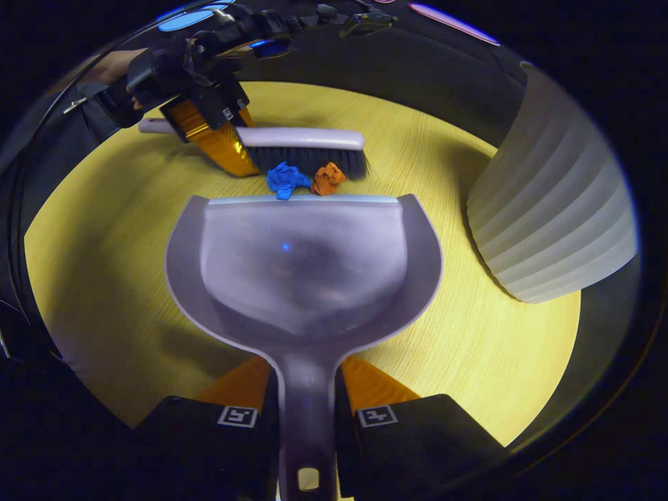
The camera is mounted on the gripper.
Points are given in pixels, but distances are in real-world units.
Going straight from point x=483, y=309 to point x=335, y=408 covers 7.6 inches.
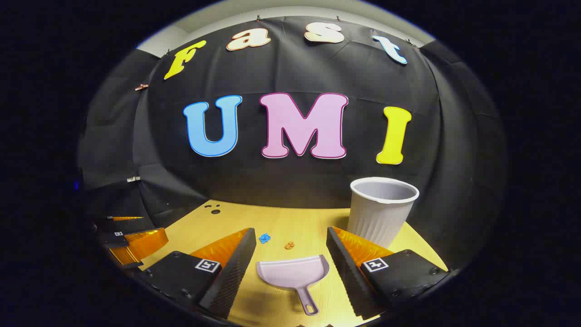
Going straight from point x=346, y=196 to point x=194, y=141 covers 31.5 inches.
